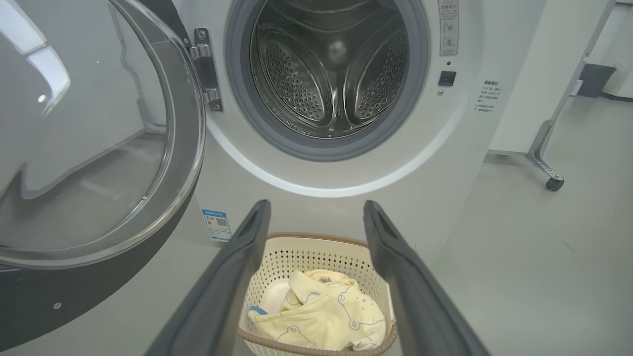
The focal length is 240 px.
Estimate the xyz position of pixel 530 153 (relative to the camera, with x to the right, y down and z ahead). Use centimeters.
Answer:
(95.4, -8.3, 104.5)

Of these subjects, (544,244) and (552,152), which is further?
(552,152)

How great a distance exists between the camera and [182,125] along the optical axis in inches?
13.41

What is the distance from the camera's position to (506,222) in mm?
784

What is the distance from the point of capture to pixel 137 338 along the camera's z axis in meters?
0.476

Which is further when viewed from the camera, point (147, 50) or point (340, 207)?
point (340, 207)

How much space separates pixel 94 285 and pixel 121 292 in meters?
0.357

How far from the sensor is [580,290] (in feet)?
1.869

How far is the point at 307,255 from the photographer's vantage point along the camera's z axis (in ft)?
1.814

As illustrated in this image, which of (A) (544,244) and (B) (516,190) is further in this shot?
(B) (516,190)

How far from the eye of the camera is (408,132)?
426mm

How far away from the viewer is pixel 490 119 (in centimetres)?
37.5

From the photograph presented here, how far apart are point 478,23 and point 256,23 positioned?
0.332 meters

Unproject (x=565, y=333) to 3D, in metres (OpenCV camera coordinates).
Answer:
(0.542, 0.348, 0.486)

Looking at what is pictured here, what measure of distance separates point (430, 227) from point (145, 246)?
1.696 feet

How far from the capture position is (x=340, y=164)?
489 millimetres

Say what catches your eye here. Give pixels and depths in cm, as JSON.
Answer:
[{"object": "white washing machine", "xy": [445, 163], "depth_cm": 42.6}, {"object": "cream basket", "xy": [317, 247], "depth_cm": 54.3}, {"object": "castor leg", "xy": [554, 182], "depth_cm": 92.3}]

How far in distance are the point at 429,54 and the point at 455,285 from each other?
0.539 m
